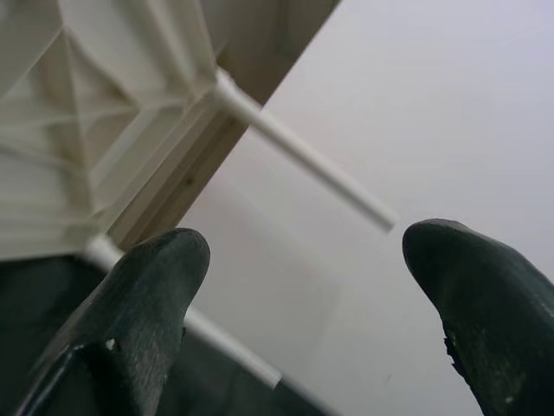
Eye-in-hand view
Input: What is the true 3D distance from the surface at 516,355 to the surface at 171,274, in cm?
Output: 6.8
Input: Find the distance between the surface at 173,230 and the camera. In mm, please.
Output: 90
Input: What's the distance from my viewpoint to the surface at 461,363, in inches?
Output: 2.9
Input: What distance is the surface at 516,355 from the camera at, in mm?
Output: 61
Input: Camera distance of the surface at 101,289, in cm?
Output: 6.5
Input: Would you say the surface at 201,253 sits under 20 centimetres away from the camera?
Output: yes
